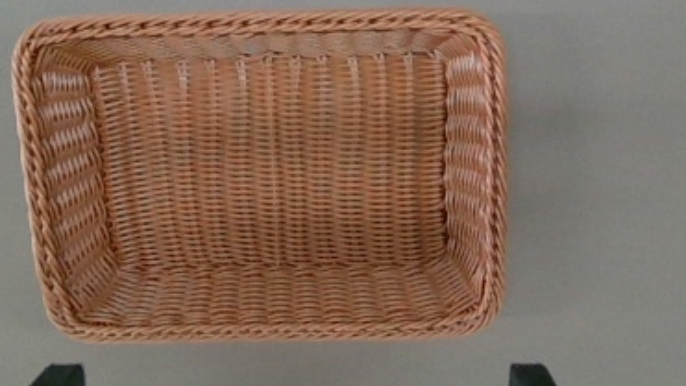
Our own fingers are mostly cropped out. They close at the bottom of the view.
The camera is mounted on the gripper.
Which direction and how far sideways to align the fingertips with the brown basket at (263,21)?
left 4.4 cm
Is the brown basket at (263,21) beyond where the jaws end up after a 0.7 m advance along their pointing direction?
no
